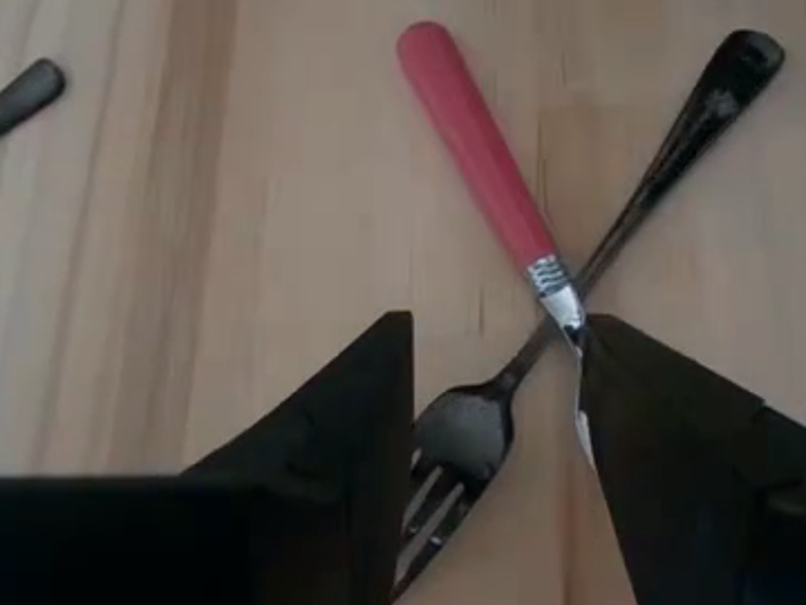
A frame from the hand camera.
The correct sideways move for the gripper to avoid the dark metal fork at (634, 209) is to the left.
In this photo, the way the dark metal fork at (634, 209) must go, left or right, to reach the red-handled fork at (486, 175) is left.
